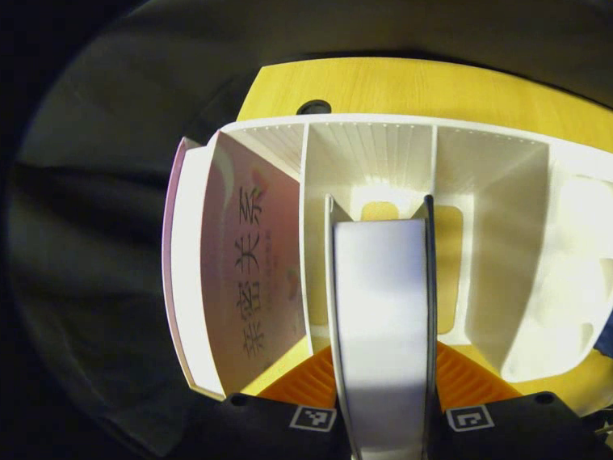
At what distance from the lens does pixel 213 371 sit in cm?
11.2

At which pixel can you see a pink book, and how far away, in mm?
(231, 263), 140 mm

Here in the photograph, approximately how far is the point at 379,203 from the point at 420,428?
0.28 m

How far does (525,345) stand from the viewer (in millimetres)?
137

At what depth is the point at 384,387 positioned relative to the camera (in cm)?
7.9

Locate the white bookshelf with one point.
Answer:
[389, 150]

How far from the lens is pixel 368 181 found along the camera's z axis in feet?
0.95

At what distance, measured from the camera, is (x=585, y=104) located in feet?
0.66

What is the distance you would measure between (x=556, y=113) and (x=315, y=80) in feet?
1.34

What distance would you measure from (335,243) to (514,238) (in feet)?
0.57

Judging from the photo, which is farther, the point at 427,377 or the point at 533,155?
the point at 533,155

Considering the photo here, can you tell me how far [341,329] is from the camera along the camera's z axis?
0.09 m

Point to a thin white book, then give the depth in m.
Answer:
(381, 319), 0.087 m

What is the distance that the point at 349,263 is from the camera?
9.5cm

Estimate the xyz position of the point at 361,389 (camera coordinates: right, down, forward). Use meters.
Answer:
(0.016, 0.070, 0.081)

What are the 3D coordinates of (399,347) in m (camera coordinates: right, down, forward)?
(0.031, 0.050, 0.082)

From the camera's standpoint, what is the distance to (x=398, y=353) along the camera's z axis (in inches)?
3.21

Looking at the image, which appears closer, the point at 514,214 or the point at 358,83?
the point at 514,214

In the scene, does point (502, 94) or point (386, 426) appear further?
point (502, 94)

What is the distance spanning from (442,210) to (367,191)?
0.336 feet
